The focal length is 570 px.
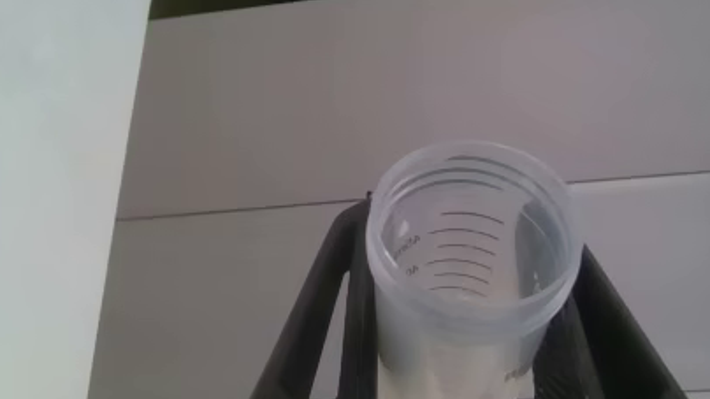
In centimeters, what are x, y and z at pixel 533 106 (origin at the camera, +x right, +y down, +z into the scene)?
(34.4, -17.8, 109.0)

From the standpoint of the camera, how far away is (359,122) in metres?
1.138

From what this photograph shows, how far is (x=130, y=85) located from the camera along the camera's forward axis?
0.395 meters

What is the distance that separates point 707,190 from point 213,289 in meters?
0.946

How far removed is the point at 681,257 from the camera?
98.1 cm

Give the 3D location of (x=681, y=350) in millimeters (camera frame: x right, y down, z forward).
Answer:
(565, 260, 923)

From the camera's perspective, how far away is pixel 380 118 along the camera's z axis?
113.2 cm

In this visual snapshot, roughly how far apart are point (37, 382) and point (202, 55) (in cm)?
100.8

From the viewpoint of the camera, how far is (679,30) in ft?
3.474

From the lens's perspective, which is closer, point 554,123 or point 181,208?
point 554,123

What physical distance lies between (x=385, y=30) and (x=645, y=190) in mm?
587

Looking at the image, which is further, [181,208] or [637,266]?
[181,208]

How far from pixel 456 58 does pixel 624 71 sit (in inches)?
12.69

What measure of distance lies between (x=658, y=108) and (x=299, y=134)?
69.1cm

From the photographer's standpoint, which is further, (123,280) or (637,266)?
(123,280)

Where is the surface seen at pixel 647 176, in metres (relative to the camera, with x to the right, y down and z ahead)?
(0.552, -0.044, 1.038)

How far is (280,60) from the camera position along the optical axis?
1177 millimetres

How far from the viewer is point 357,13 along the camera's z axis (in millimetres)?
1161

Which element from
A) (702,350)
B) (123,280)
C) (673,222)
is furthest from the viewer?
(123,280)

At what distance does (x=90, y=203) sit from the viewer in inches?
13.20

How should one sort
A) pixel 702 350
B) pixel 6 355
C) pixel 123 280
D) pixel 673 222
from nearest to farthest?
pixel 6 355, pixel 702 350, pixel 673 222, pixel 123 280

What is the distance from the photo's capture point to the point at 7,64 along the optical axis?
292 mm

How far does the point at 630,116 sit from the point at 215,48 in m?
0.825
